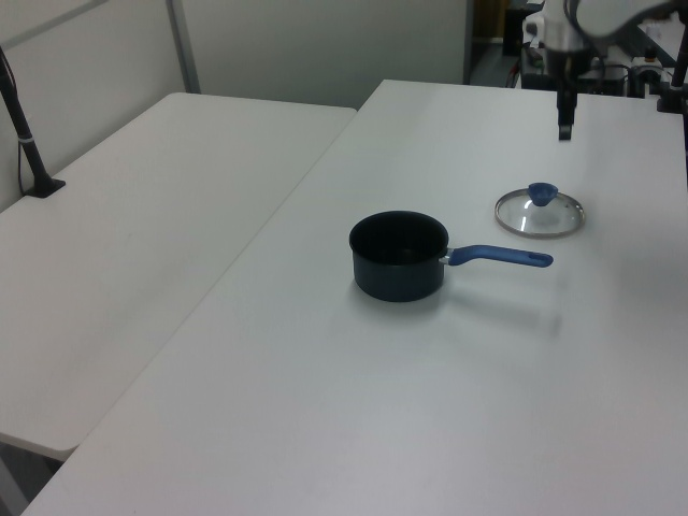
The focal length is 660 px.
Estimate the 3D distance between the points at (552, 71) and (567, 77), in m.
0.029
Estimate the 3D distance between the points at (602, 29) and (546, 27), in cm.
16.3
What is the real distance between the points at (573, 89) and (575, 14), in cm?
19.8
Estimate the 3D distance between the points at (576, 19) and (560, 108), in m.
0.195
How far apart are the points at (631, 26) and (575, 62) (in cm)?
17.6
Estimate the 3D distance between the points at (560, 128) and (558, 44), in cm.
15.7
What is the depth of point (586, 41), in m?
1.089
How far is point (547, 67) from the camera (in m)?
1.156
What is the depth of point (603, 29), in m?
0.953
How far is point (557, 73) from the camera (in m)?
1.141
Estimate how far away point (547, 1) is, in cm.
108.0
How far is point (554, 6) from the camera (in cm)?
107.0
